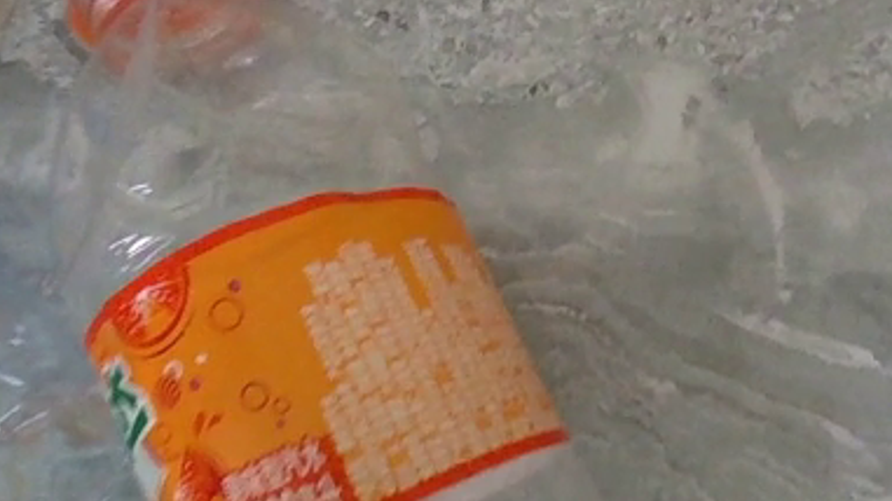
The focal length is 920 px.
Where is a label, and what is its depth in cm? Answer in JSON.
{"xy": [314, 368], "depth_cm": 11.1}
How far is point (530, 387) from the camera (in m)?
0.125
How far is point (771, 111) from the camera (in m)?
0.151
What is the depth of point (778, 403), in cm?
15.2
